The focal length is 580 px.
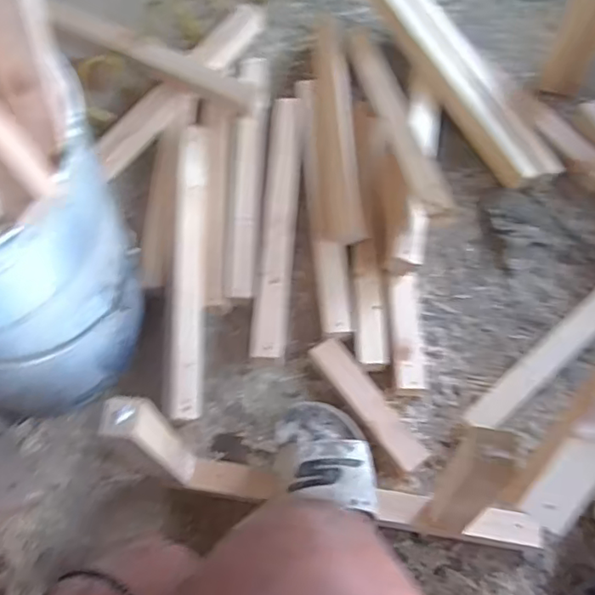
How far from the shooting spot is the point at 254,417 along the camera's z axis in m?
0.740

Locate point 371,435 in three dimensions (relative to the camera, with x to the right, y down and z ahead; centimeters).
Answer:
(9.1, 16.8, 70.7)

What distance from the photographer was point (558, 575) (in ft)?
2.167

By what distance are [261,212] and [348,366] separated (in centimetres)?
26.5

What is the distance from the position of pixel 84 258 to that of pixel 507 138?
63.6cm

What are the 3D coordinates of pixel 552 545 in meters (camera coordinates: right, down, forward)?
(0.292, 0.284, 0.664)

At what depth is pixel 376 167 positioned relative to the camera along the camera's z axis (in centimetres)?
86.1

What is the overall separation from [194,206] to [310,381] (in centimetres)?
29.5

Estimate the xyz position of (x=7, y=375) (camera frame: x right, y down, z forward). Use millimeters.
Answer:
(-309, 83, 611)

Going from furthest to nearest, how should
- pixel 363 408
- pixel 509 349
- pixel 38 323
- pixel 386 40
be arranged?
pixel 386 40 > pixel 509 349 > pixel 363 408 > pixel 38 323

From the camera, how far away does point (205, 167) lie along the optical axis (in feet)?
2.791

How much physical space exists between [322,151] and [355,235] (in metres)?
0.144

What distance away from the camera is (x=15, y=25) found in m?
0.394

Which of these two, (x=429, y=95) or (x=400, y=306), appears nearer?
(x=400, y=306)

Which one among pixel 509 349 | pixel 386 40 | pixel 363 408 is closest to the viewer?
pixel 363 408

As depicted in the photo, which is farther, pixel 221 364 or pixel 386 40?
pixel 386 40

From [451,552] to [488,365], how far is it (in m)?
0.240

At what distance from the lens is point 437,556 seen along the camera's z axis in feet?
2.206

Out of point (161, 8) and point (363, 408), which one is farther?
point (161, 8)

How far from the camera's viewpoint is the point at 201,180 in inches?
33.17

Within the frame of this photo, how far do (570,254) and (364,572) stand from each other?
746 mm

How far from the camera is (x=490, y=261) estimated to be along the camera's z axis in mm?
827

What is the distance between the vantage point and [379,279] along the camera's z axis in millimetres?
792
